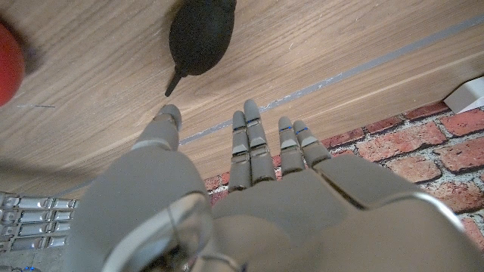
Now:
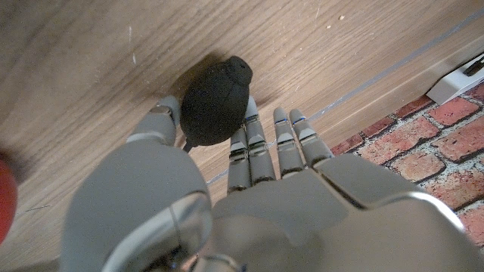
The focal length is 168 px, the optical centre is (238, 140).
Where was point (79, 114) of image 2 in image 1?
[79, 11]
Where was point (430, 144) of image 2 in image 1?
[432, 151]
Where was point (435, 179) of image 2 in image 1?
[427, 185]
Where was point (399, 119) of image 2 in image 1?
[407, 121]
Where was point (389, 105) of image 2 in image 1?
[398, 101]
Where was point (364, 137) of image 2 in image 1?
[366, 132]
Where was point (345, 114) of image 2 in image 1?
[346, 97]
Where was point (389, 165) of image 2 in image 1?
[383, 164]
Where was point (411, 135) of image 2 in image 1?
[414, 138]
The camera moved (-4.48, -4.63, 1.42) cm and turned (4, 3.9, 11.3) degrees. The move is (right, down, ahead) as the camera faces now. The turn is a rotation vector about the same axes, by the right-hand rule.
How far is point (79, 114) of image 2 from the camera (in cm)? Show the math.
Same point in image 1: (79, 11)
Lens distortion: small, but non-square pixels can throw off triangulation
Estimated depth: about 13.2 cm
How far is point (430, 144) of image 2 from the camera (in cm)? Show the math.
Same point in image 1: (432, 151)
Lens distortion: small
Without the rotation = (432, 151) rotated by (-4, -3.9, -11.3) degrees = (407, 127)
Shift in x = 407 - 430 = -23 px
Pixels from centre = 407 - 238 = 169 px
Depth = (focal length * move right - pixels from centre * move ahead) / shift = (168 * (-4.48) - 169 * 1.42) / (-23) = (-752.64 - 239.98) / (-23) = -992.62 / (-23) = 43.2 cm
